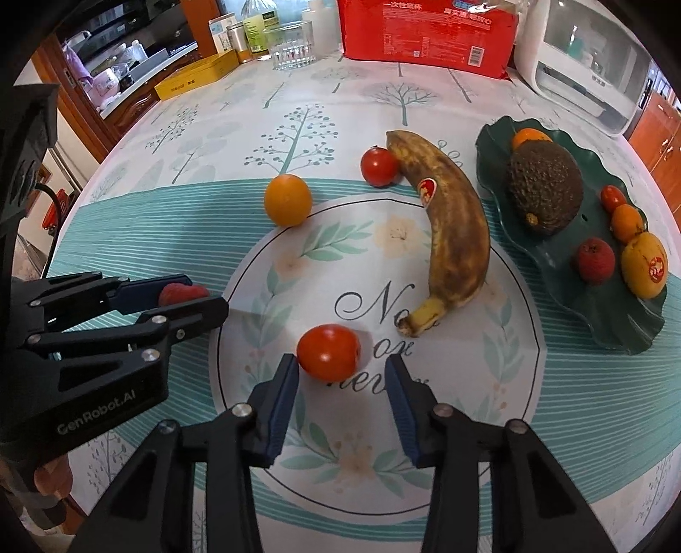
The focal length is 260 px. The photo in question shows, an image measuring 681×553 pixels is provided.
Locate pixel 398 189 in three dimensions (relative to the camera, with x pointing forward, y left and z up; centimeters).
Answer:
(17.4, -4.1, 7.4)

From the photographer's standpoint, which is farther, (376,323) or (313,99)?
(313,99)

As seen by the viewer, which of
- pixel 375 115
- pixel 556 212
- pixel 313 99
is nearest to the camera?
pixel 556 212

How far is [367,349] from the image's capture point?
0.134 m

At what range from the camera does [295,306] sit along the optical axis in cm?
14.7

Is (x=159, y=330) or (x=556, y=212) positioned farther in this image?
(x=556, y=212)

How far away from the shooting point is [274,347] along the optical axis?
0.139m

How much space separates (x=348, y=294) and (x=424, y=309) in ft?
0.142

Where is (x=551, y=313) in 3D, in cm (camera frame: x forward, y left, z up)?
(12.9, -13.7, -1.4)

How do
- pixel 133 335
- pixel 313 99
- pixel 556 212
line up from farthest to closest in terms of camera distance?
pixel 313 99
pixel 556 212
pixel 133 335

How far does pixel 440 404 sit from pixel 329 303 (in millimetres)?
84

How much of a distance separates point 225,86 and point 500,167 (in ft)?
1.459

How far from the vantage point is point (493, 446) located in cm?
6.1

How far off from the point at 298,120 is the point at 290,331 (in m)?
0.217

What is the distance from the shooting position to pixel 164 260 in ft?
0.563

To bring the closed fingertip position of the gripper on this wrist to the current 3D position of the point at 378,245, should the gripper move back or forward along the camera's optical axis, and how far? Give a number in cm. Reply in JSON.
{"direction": "forward", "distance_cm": 2.8}

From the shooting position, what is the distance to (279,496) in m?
0.106

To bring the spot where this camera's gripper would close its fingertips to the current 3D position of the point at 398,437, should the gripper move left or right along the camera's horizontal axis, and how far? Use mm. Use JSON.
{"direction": "right", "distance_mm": 28}

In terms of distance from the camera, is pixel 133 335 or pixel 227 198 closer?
pixel 133 335

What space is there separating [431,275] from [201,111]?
396mm

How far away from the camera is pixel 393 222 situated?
0.163 meters

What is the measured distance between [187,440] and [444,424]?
0.081 m

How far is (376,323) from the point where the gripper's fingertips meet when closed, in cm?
2.8

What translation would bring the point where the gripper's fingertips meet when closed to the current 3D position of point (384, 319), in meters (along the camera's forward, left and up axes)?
(0.010, -0.022, 0.022)

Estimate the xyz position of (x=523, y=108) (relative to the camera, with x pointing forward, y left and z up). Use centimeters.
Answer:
(22.8, -25.7, 26.0)

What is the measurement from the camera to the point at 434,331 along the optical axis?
0.134 metres

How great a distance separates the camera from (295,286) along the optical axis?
0.152m
